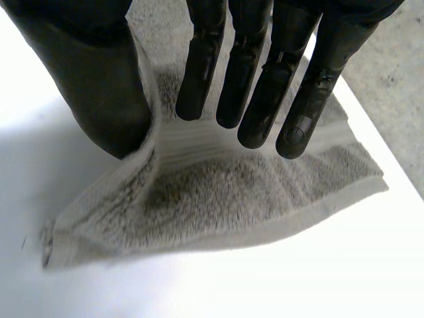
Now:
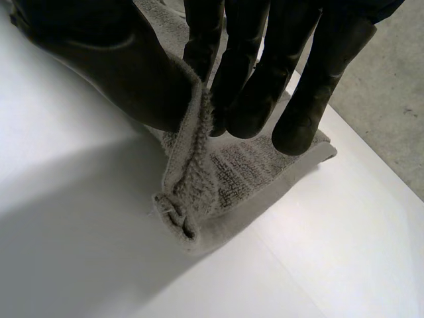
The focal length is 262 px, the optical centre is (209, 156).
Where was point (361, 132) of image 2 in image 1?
[404, 164]
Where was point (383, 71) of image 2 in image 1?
out of view
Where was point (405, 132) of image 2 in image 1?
out of view
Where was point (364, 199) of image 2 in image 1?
[400, 241]
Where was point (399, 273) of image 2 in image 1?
out of view
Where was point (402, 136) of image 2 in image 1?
out of view
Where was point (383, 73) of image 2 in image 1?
out of view
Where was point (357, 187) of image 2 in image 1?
[395, 226]
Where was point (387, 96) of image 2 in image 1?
out of view
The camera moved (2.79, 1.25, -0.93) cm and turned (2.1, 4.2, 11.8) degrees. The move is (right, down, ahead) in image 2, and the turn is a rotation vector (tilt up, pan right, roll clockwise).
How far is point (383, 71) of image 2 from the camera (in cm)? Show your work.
In image 1: out of view, so can't triangulate
Depth ≈ 56.8 cm
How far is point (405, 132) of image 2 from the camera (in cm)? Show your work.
In image 1: out of view, so can't triangulate
Depth ≈ 57.9 cm
